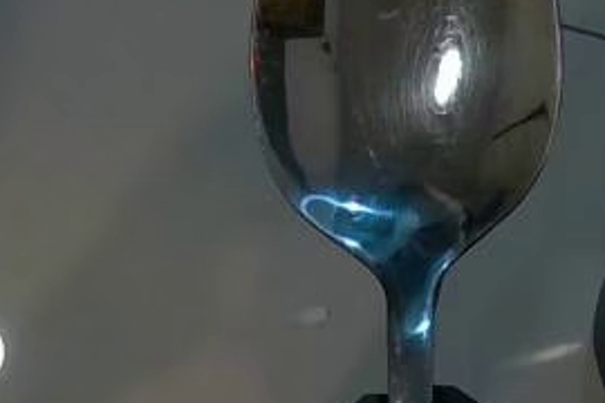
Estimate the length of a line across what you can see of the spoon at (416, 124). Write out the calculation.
Actual size ≈ 3.9 cm
Opposite edges: (258, 124), (554, 124)
Apparent size = 554 − 258 = 296 px
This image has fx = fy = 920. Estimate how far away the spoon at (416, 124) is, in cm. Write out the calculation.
Distance from the camera = focal length × actual size / apparent size = 920 × 3.9 / 296 = 12.1 cm
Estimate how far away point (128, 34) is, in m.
0.713
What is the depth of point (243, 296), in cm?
68.6
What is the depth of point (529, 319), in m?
0.705
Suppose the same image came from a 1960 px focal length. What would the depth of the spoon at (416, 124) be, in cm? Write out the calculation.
Distance from the camera = focal length × actual size / apparent size = 1960 × 3.9 / 296 = 25.8 cm
